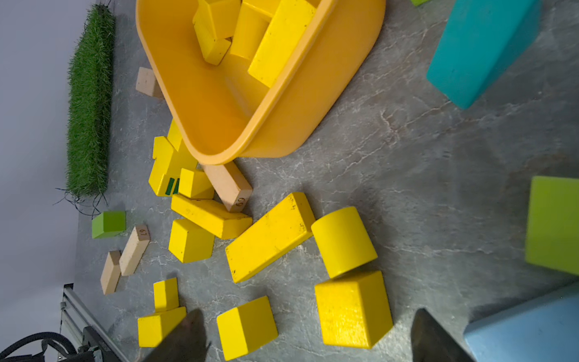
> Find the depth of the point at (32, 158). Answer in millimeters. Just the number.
646
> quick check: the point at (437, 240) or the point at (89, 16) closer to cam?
point at (437, 240)
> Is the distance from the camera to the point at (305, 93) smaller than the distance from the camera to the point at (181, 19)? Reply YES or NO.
YES.
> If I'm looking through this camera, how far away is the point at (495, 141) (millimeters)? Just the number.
127
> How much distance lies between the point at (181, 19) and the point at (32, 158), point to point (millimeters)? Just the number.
603
